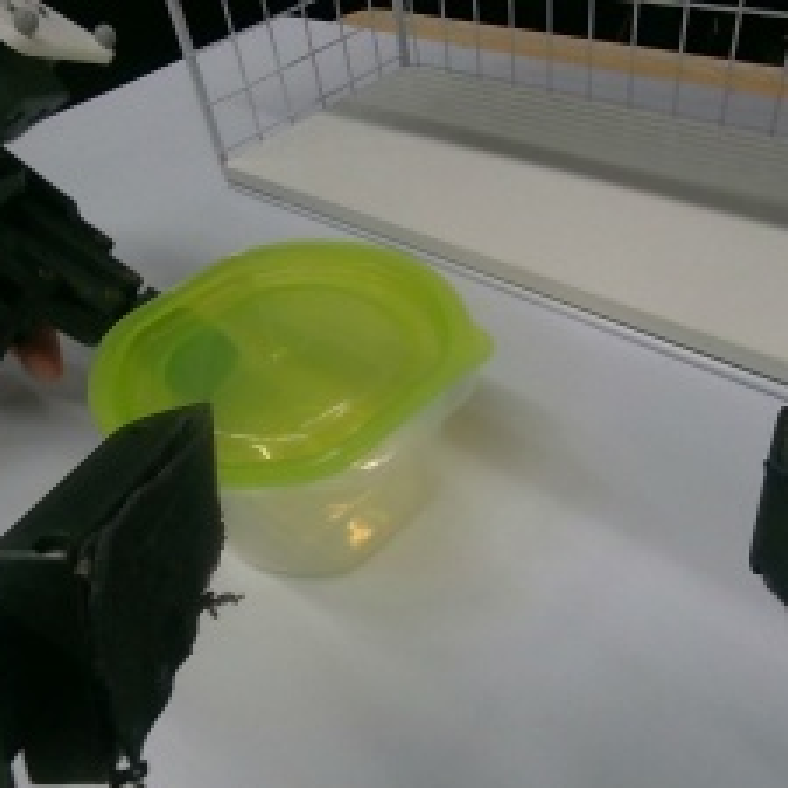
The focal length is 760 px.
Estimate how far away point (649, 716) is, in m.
0.189
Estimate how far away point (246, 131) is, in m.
0.480
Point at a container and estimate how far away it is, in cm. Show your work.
Pixel: (327, 344)
Endpoints: (193, 280), (427, 496)
Span in pixels = √((427 - 193)² + (496 - 280)²) = 318 px
Actual span ≈ 10.1 cm
Distance from the camera = focal length × actual span / span in pixels = 760 × 10.1 / 318 = 24.1 cm
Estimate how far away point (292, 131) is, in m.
0.437
